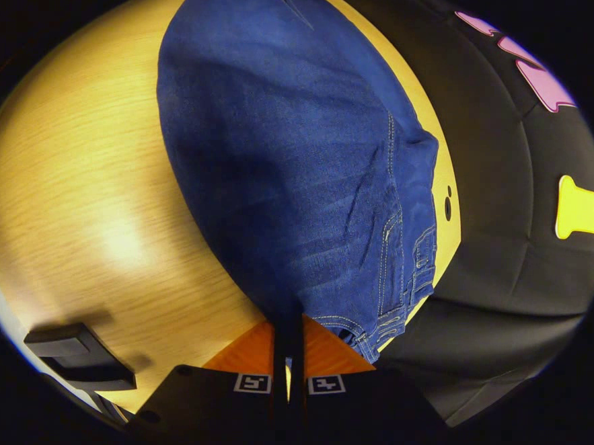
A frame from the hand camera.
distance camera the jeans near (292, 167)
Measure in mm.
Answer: The depth of the jeans near (292, 167) is 109 mm.
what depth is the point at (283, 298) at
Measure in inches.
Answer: Looking through the camera, the point at (283, 298) is about 4.5 in away.
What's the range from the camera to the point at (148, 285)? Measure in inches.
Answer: The distance from the camera to the point at (148, 285) is 3.1 in.
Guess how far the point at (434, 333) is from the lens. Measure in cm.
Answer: The point at (434, 333) sits 43.5 cm from the camera.
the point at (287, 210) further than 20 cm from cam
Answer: no
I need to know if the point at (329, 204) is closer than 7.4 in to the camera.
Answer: yes
